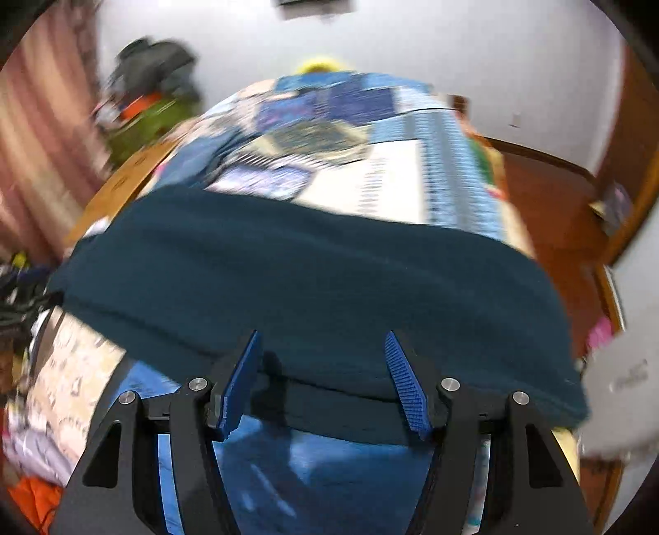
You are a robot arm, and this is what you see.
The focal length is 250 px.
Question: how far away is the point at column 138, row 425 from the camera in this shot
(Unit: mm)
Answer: 50

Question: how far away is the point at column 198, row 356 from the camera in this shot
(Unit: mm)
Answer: 141

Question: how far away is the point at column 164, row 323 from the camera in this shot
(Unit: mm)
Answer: 154

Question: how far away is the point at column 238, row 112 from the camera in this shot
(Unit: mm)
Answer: 667

